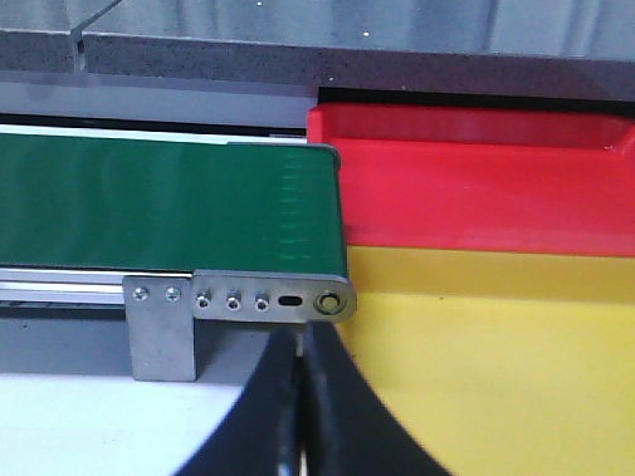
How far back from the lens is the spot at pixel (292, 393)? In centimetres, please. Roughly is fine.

9

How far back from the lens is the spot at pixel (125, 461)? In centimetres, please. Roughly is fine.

29

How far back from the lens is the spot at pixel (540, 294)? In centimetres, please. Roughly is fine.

41

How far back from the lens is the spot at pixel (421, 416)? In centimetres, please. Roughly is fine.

32

